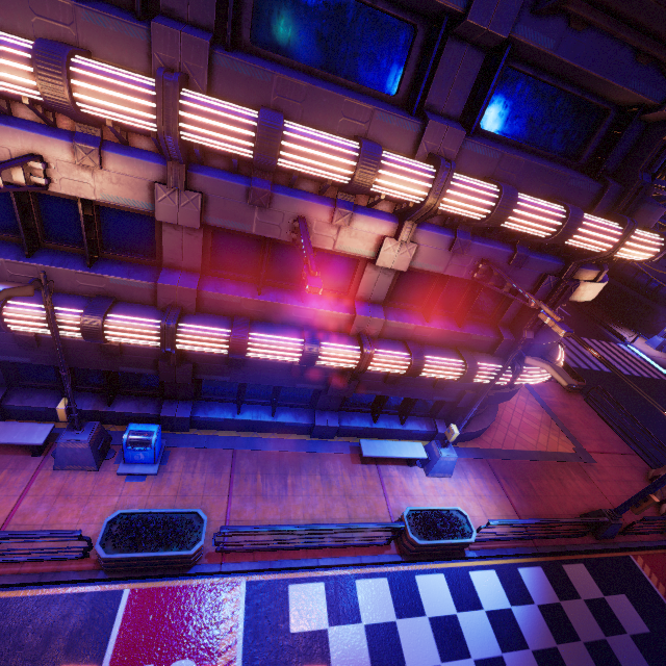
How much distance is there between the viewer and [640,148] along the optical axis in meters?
7.87

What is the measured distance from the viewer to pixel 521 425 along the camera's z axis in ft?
52.8

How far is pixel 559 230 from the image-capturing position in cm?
763

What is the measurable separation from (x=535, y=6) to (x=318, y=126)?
4.21m

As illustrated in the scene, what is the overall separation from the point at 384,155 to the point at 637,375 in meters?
29.7

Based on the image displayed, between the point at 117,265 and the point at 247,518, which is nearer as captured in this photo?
the point at 117,265

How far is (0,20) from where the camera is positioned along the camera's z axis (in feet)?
16.7

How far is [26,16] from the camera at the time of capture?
201 inches

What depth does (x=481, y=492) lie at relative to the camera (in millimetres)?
12234

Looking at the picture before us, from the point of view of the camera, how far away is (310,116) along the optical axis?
6387 millimetres

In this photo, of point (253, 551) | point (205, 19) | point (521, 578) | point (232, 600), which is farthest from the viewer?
point (521, 578)

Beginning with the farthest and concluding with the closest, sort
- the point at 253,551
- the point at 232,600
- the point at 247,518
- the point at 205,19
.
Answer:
the point at 247,518, the point at 253,551, the point at 232,600, the point at 205,19

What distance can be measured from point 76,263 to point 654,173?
14.1 meters

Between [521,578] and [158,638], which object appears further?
[521,578]

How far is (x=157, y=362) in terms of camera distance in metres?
9.30

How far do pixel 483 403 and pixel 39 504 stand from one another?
13447 mm

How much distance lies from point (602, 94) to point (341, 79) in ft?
18.9

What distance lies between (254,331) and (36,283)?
4.91 meters

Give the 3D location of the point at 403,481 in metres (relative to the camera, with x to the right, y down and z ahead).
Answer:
(2.47, 5.22, 11.72)

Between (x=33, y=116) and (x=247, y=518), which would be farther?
(x=247, y=518)

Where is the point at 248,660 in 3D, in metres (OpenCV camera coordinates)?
(-1.84, 7.10, 7.23)

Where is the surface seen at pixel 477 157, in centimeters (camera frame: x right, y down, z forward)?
(315, -383, 728)

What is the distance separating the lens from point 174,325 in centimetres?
768
